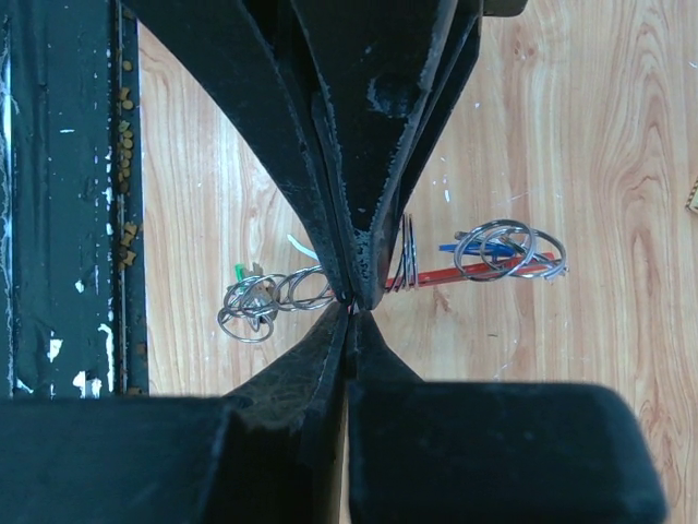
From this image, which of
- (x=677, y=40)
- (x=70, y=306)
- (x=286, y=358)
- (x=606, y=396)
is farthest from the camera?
(x=677, y=40)

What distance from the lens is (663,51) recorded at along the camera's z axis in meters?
0.343

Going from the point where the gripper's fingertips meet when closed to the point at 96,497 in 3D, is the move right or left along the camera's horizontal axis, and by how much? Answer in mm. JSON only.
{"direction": "left", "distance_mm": 16}

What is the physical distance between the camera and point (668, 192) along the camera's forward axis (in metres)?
0.342

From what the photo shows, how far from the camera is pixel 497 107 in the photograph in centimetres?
33.6

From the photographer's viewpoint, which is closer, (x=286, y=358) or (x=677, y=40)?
(x=286, y=358)

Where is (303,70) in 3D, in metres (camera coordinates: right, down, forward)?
(-0.007, -0.031, 0.076)

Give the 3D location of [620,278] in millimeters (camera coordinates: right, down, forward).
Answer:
(203, 13, 340)

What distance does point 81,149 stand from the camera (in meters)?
0.322

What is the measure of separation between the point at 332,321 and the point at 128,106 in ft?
0.910

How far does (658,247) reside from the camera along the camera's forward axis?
34.1 centimetres

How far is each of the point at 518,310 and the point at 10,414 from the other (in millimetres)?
336

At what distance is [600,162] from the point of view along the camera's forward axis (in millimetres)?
340

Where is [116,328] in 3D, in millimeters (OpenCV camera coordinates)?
(-158, 45, 325)

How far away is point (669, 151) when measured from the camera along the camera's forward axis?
34.2 centimetres

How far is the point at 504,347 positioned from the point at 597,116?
186 millimetres

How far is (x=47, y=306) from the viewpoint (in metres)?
0.319

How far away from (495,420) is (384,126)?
5.5 cm

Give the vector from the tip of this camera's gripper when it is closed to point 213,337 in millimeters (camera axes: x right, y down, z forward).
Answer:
(-93, 35, 175)

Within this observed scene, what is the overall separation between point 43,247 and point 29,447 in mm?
341

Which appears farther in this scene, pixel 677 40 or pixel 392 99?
pixel 677 40

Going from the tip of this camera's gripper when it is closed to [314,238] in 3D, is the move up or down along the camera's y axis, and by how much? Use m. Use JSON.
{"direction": "up", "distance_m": 0.023}

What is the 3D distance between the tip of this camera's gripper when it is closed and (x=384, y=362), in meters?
0.054

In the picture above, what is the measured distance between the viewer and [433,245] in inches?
13.10

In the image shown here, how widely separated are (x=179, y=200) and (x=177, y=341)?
0.096m

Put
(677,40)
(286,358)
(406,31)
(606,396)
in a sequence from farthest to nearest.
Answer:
(677,40) → (286,358) → (406,31) → (606,396)

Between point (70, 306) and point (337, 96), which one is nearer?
point (337, 96)
